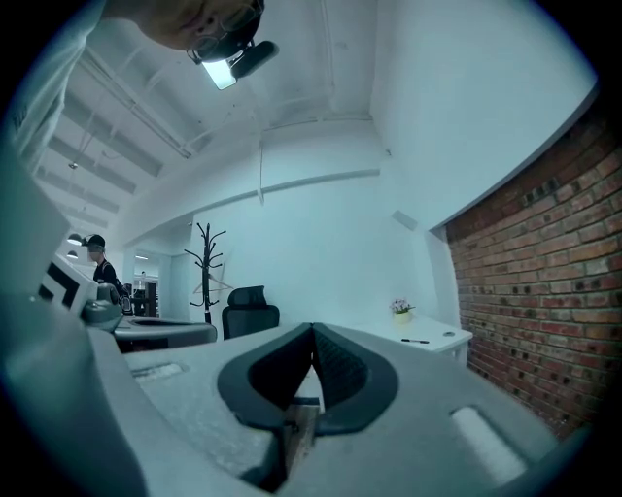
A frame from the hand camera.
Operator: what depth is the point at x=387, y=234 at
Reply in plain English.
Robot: The depth at the point at x=387, y=234 is 1.27 metres.
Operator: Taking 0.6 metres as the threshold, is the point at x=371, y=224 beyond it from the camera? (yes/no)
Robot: Yes.
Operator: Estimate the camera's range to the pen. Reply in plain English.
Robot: The pen sits 0.61 metres from the camera.
